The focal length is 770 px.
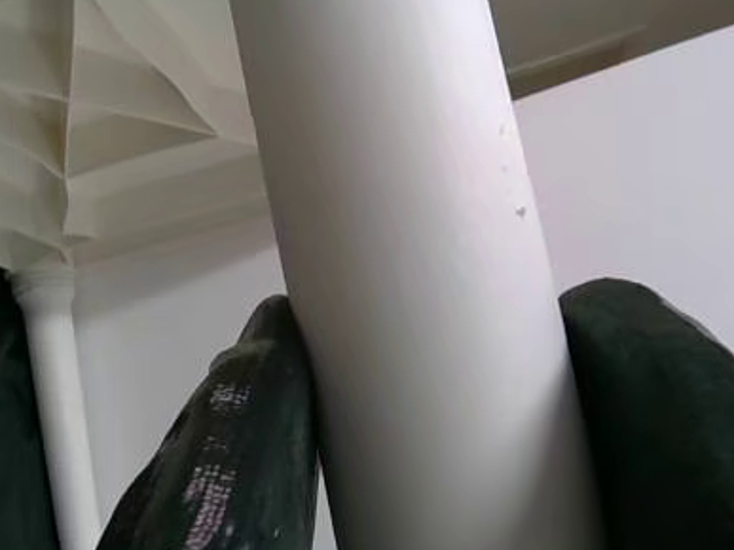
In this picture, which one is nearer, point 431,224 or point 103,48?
point 431,224

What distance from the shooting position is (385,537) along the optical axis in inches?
3.06

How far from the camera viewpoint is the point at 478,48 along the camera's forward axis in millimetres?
85

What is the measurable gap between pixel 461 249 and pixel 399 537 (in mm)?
30

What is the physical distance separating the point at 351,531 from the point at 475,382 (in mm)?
21

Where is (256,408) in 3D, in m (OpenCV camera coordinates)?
(-0.010, 0.012, 0.069)

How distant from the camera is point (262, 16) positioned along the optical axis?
3.34 inches

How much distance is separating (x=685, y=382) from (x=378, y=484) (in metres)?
0.031

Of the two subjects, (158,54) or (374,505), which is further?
(158,54)

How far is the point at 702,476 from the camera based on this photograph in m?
0.061

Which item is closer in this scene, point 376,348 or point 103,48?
point 376,348

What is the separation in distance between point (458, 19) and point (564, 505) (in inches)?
2.06

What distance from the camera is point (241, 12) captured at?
0.289 feet

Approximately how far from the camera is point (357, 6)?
81 mm

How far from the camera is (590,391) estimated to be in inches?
3.12

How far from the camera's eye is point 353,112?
3.15 inches

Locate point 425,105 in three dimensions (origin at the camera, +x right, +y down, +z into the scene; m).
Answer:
(0.006, -0.018, 0.081)

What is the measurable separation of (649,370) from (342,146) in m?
0.037

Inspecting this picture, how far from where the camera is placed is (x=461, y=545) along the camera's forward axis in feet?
0.246

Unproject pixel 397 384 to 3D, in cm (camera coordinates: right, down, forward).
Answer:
(0.3, 1.1, 7.8)

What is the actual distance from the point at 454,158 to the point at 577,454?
33 mm
